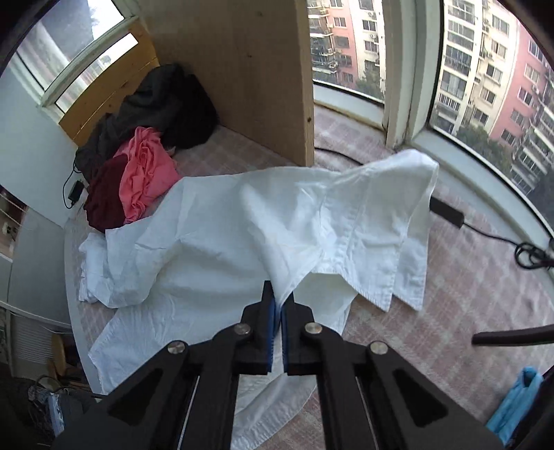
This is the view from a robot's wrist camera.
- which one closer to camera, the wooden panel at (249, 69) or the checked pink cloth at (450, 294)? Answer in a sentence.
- Pretty sure it's the checked pink cloth.
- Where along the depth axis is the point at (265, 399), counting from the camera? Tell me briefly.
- 16.3 centimeters from the camera.
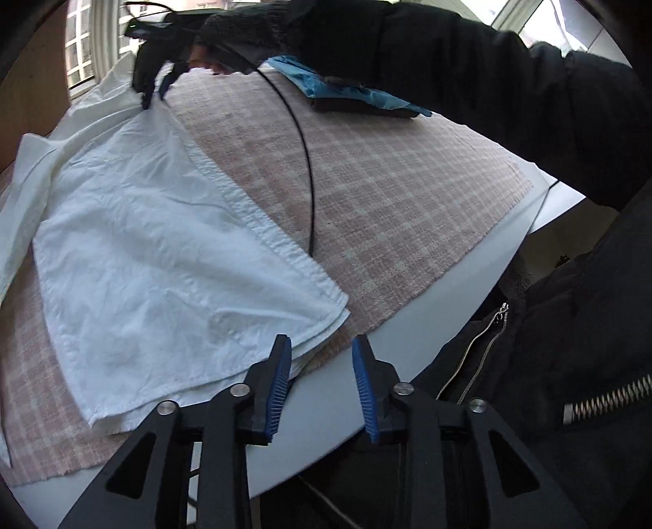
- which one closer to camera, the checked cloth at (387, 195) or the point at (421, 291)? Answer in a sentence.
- Pretty sure it's the point at (421, 291).
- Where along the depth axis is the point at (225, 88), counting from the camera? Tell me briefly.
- 33.3 centimeters from the camera.
